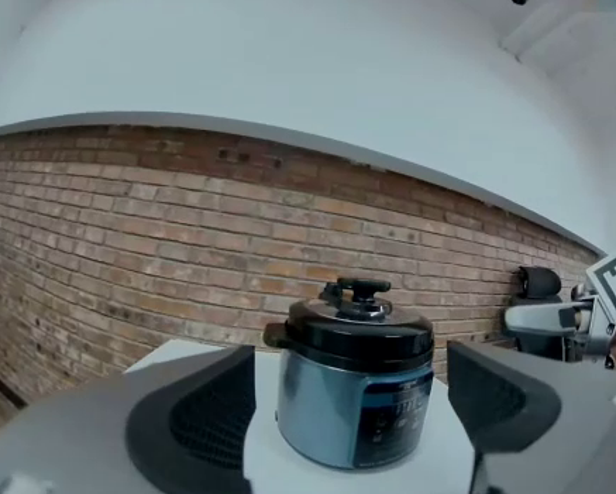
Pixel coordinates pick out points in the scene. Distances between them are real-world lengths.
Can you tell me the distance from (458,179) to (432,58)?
643 millimetres

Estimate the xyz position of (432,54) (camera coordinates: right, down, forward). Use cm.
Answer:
(54.0, -93.5, 67.9)

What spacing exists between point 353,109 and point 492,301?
1.047 m

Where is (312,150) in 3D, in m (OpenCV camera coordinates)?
(0.007, -0.350, 0.736)

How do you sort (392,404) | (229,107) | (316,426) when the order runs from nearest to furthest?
(392,404) < (316,426) < (229,107)

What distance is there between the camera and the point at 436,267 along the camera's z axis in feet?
2.444

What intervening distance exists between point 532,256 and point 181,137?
5.972ft

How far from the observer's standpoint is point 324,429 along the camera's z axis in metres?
0.218

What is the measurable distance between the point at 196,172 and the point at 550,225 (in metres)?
1.779

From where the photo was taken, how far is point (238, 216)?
0.698 metres

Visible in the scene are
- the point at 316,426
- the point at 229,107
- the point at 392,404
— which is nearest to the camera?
the point at 392,404

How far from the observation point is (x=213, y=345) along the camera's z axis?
656 millimetres

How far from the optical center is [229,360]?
75 mm

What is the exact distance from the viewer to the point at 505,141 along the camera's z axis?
2.231 feet

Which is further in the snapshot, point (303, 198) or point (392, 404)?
point (303, 198)

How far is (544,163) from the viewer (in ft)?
2.334

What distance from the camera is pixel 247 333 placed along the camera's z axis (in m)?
0.669

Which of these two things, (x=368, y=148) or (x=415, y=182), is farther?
(x=415, y=182)

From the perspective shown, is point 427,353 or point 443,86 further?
point 443,86

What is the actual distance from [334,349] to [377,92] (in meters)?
0.812

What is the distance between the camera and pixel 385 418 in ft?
0.656

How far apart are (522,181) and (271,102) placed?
1156mm

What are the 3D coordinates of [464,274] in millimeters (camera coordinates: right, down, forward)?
(668, 127, 756)
